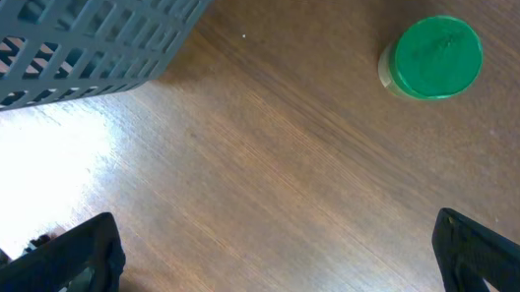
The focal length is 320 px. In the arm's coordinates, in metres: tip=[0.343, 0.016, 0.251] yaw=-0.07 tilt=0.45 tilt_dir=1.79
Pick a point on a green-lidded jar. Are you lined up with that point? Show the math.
Green-lidded jar: pixel (429, 64)
Spot straight below the gripper: (310, 141)
Offset right in the image ≈ 0.097 m
Offset up in the image ≈ 0.072 m
Image right, in the arm's axes = (cos(yaw), sin(yaw)) = (cos(-0.07), sin(-0.07)) = (0.998, -0.070)
Image up, in the arm's axes = (-sin(yaw), cos(yaw)) = (0.070, 0.998)
Move = offset right × image right + offset up × image up = 0.097 × (0.998, -0.070) + 0.072 × (0.070, 0.998) = (0.102, 0.065) m
Target = tip + move = (0.343, 0.016) + (0.102, 0.065) = (0.445, 0.081) m
Length of the move = √(0.102² + 0.065²) = 0.121 m
Lined up (within 0.02 m)? 0.121 ≥ 0.02, so no
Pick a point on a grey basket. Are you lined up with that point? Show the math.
Grey basket: pixel (86, 6)
Spot straight below the gripper: (310, 141)
Offset right in the image ≈ -0.123 m
Offset up in the image ≈ 0.094 m
Image right, in the arm's axes = (cos(yaw), sin(yaw)) = (cos(-0.07), sin(-0.07)) = (0.998, -0.070)
Image up, in the arm's axes = (-sin(yaw), cos(yaw)) = (0.070, 0.998)
Move = offset right × image right + offset up × image up = -0.123 × (0.998, -0.070) + 0.094 × (0.070, 0.998) = (-0.116, 0.102) m
Target = tip + move = (0.343, 0.016) + (-0.116, 0.102) = (0.227, 0.118) m
Length of the move = √((-0.116)² + 0.102²) = 0.154 m
Lined up (within 0.02 m)? 0.154 ≥ 0.02, so no
